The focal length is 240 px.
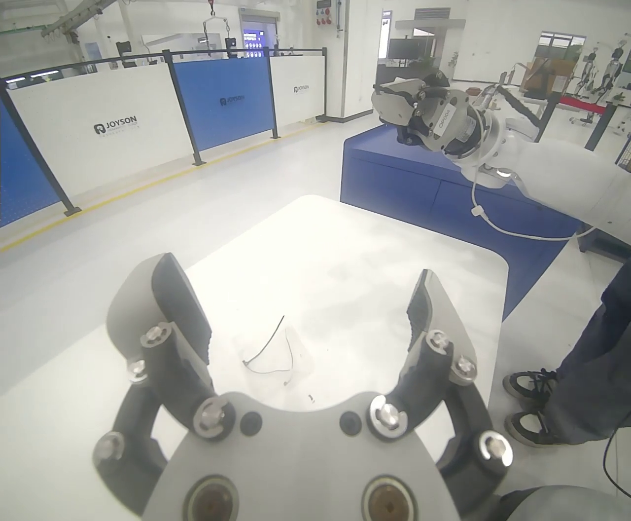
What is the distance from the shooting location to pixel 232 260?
1.815 ft

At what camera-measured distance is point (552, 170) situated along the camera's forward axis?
29.2 centimetres

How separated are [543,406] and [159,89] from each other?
3745 millimetres

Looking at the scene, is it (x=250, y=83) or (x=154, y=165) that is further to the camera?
(x=250, y=83)

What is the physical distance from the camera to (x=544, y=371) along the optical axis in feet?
2.863

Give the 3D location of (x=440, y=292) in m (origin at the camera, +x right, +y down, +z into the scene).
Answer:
(0.058, 0.014, 0.101)

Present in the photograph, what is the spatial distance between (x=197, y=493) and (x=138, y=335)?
51mm

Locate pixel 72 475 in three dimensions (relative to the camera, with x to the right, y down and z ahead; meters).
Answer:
(-0.299, 0.274, 0.260)

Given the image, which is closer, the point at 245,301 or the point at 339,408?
the point at 339,408

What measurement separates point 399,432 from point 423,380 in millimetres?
20

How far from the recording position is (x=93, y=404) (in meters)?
0.326

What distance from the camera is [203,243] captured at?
1725mm

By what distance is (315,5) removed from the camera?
3.630m

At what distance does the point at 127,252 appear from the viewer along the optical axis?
66.35 inches

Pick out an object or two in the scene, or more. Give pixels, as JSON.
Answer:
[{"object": "thin black zip tie", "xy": [271, 337]}]

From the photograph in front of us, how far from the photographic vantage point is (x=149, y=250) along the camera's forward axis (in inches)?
67.03

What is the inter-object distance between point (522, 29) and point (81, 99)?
6.604 meters

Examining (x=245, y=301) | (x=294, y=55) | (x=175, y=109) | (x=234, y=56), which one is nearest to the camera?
(x=245, y=301)
